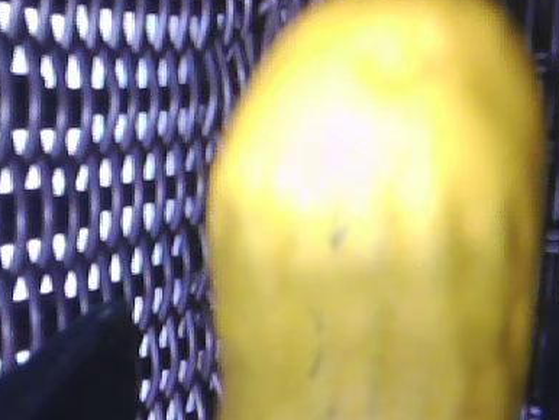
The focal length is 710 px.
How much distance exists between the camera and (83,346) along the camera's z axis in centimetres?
10.4

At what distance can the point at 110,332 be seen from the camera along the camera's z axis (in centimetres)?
11.1

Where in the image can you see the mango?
(380,248)

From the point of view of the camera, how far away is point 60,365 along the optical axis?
9.8cm

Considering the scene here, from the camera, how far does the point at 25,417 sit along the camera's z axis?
8.7cm

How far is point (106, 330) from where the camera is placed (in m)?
0.11

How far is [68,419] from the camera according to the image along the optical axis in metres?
0.10

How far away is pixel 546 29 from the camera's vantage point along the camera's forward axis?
17.0cm
